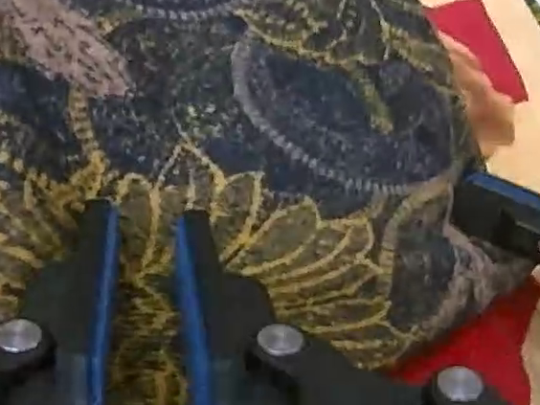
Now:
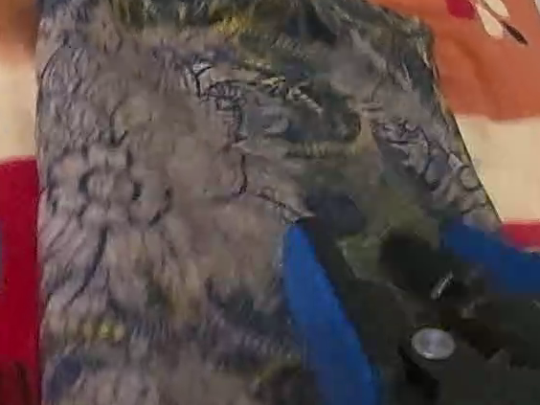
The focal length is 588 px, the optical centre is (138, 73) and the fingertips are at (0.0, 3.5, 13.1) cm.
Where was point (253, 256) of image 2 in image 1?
out of view
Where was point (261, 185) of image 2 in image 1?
out of view
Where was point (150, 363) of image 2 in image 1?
out of view
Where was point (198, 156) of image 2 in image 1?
out of view
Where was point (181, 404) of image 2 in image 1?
[24, 31]
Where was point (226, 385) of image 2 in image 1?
[76, 21]
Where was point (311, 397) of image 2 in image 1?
[175, 52]
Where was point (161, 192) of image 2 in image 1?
out of view
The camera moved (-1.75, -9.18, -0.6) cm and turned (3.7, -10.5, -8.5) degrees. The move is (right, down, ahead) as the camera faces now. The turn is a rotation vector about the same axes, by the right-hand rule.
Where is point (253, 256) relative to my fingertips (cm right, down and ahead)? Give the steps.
Match in image 1: out of view, so can't triangulate
Estimated depth ≈ 17.6 cm
Right of the camera ≈ 3.6 cm
Down from the camera ≈ 5.7 cm
Offset = (right, down, depth) - fingertips = (3.6, 5.7, 17.6) - (0.0, 3.5, 13.1) = (3.6, 2.2, 4.5) cm
If I closed now, would that point be between the fingertips? no
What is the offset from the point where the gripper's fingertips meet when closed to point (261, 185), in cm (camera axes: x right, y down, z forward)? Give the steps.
Match in image 1: out of view, so can't triangulate
Estimated depth ≈ 19.8 cm
Right of the camera ≈ 4.3 cm
Down from the camera ≈ 3.9 cm
Offset = (right, down, depth) - fingertips = (4.3, 3.9, 19.8) - (0.0, 3.5, 13.1) = (4.3, 0.4, 6.7) cm
If I closed now, would that point be between the fingertips? no
